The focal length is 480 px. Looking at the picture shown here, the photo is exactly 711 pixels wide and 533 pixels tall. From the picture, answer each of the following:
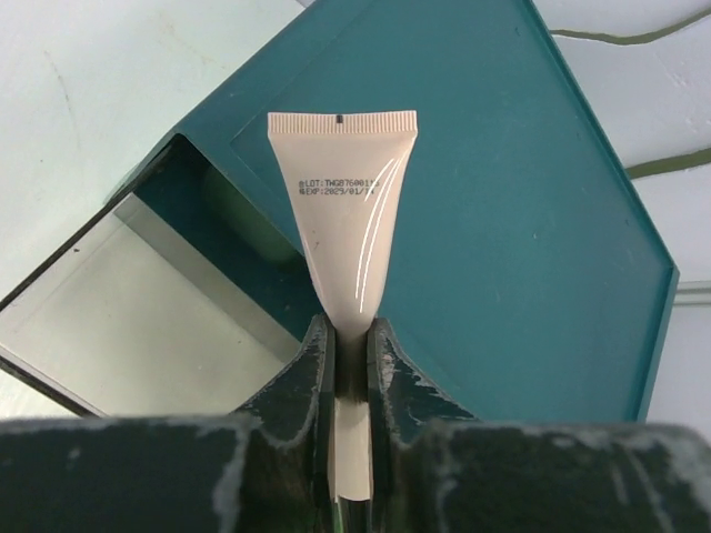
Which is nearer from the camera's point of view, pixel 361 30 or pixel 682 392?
pixel 361 30

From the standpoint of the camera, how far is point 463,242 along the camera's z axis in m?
0.231

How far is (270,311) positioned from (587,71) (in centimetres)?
32.3

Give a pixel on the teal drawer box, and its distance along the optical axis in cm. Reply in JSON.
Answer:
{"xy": [527, 245], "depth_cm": 26.3}

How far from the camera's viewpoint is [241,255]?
23.8cm

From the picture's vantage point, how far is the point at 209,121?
0.155 meters

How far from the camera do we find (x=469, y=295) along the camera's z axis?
9.03 inches

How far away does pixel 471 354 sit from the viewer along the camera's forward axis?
0.226 m

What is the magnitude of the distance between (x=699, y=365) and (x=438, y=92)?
2.116ft

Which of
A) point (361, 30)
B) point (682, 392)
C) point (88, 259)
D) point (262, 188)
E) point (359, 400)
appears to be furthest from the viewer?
point (682, 392)

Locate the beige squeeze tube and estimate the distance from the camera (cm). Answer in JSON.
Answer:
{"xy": [349, 212], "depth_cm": 12.4}

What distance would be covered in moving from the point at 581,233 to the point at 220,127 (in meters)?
0.235

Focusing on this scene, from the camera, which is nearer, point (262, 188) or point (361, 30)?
point (262, 188)

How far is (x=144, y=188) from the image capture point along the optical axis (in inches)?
8.30

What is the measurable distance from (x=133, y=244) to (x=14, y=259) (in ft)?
0.199

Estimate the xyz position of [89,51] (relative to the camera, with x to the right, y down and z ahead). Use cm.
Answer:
(-16.1, -13.0, 28.9)

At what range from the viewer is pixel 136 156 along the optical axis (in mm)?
300

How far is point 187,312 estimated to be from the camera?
12.18 inches

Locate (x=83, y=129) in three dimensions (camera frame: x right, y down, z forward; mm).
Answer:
(-161, -81, 283)
